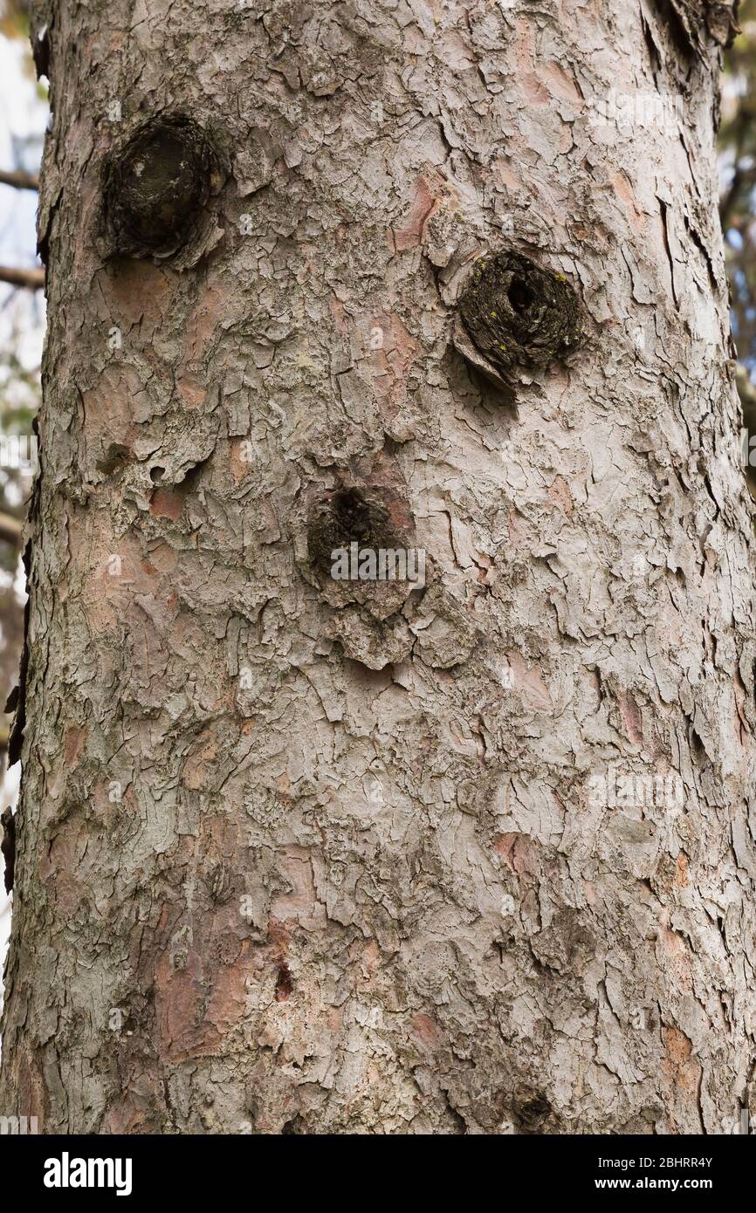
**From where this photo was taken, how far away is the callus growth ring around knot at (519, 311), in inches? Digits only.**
32.3

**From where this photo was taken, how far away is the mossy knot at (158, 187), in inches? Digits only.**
32.8

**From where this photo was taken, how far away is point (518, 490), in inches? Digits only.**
31.8

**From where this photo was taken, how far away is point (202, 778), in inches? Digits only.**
31.1

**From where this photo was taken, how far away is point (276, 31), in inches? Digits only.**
33.1

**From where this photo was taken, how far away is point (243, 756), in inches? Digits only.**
30.9

